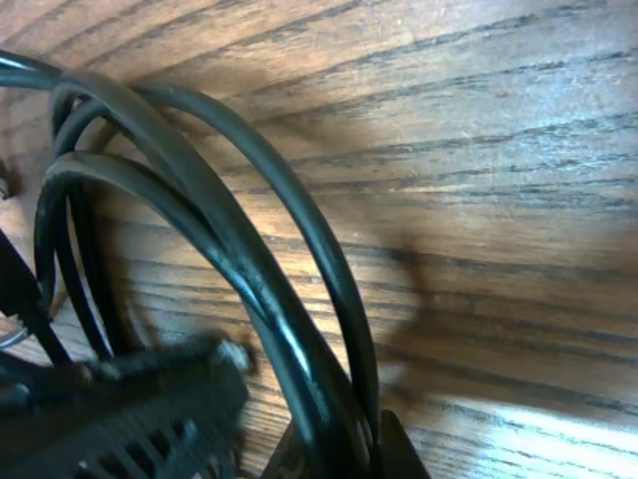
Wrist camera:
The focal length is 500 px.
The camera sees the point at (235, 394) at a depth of twelve centimetres.
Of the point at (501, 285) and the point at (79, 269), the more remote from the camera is the point at (79, 269).
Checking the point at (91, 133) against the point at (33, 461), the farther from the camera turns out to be the point at (91, 133).
